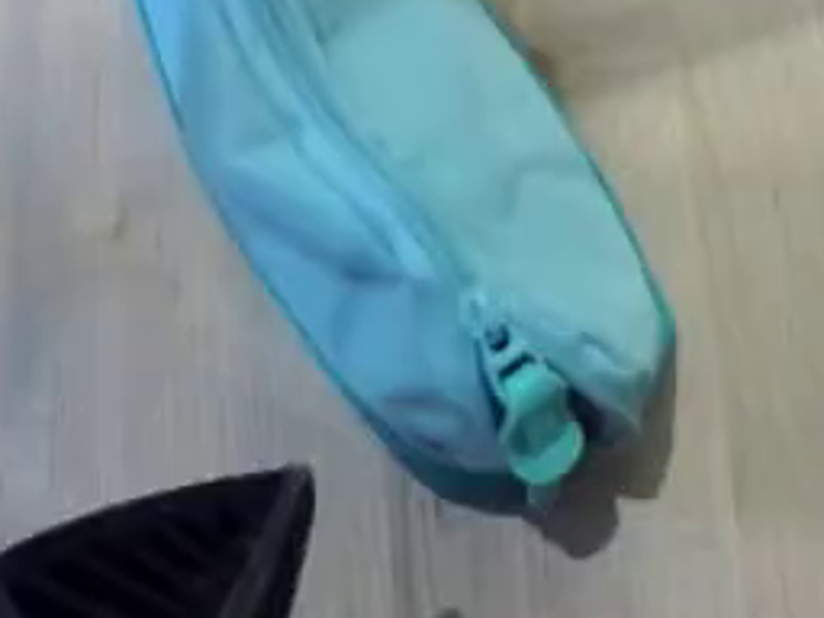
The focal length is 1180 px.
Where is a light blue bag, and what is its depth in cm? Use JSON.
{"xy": [407, 188], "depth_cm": 24.6}
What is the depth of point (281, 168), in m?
0.25
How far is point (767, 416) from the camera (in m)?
0.31
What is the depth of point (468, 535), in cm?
31.0
